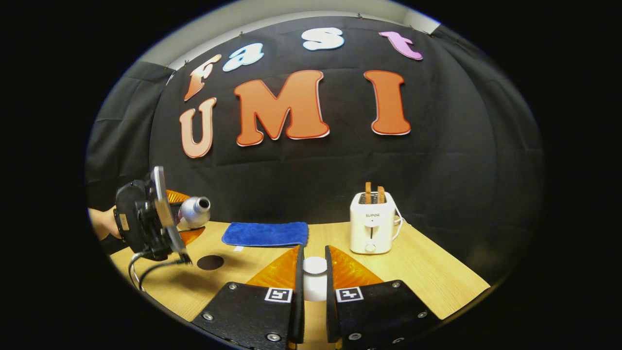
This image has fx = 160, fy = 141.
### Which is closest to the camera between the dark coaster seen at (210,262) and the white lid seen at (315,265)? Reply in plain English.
Of the white lid seen at (315,265) and the dark coaster seen at (210,262), the one nearer the lens is the white lid.

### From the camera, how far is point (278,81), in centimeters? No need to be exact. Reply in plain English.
Point (278,81) lies at roughly 48 cm from the camera.

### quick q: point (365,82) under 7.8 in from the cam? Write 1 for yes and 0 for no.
0

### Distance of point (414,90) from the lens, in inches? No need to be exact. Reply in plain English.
Point (414,90) is at a depth of 16 in.

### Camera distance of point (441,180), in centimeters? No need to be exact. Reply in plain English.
Looking through the camera, point (441,180) is about 47 cm away.

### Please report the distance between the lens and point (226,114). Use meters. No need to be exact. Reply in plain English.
The camera is separated from point (226,114) by 0.53 m.

